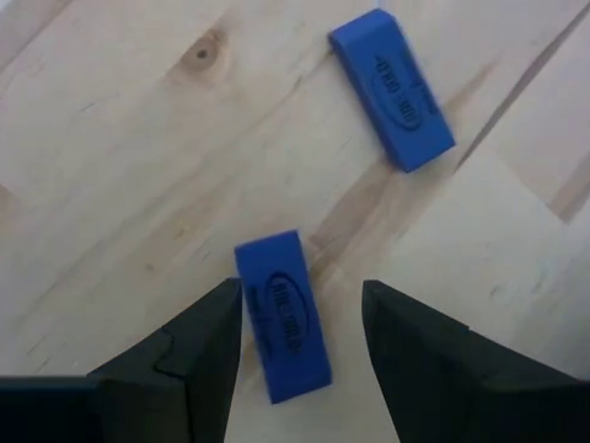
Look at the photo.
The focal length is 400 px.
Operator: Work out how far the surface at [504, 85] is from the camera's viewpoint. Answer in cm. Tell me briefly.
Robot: Depth: 13.8cm.
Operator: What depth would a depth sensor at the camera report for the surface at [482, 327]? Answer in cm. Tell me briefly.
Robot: Looks like 13.7cm.
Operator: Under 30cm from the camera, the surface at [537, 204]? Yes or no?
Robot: yes
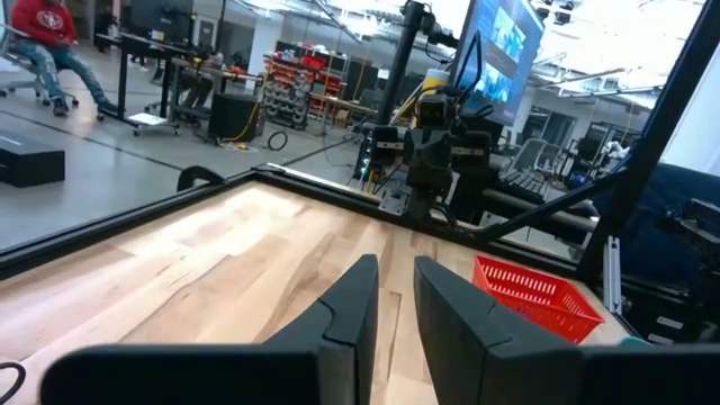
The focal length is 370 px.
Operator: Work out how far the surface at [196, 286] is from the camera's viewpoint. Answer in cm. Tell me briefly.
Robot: Depth: 32.2cm.
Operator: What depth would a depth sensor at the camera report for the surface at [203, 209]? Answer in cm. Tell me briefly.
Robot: Looks like 44.4cm.
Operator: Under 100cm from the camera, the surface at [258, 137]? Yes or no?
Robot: no
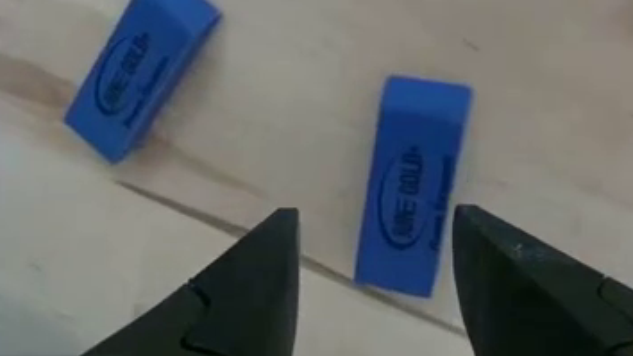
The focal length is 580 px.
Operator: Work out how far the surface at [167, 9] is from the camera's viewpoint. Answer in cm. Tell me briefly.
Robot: Depth: 13.9cm.
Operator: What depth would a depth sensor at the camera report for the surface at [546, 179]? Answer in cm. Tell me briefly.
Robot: Looks like 12.7cm.
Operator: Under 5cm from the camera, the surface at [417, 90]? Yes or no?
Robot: no
